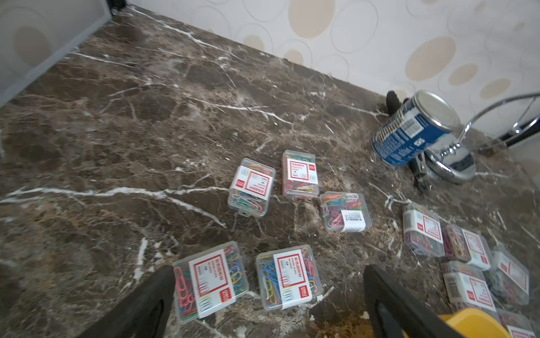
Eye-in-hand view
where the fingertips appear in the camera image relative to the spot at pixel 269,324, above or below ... above
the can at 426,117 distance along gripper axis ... 247 millimetres
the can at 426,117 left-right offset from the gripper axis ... right by 259 millimetres
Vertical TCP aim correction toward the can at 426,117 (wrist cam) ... up
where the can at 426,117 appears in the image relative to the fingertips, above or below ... above
